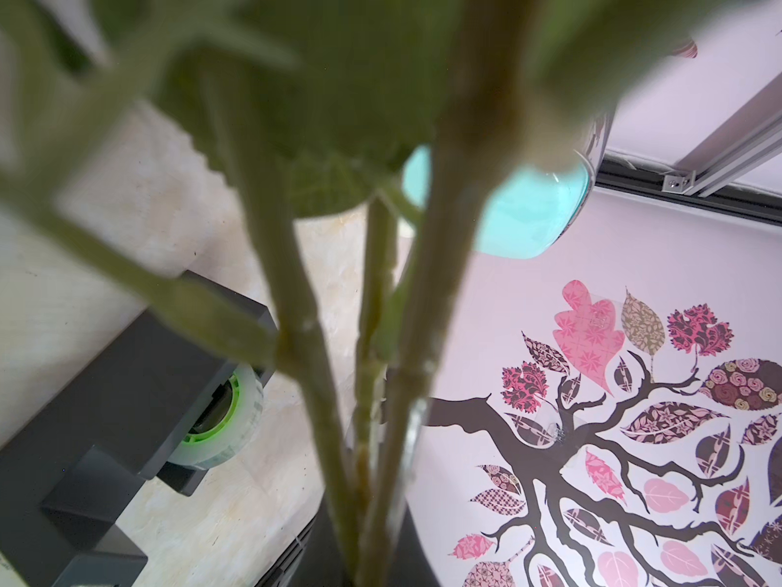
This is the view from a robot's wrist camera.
Query: how far is the tape roll seen at x=222, y=433 away from the gripper tips
Answer in a sentence.
Result: The Euclidean distance from the gripper fingertips to the tape roll seen at x=222, y=433 is 3.0 in.
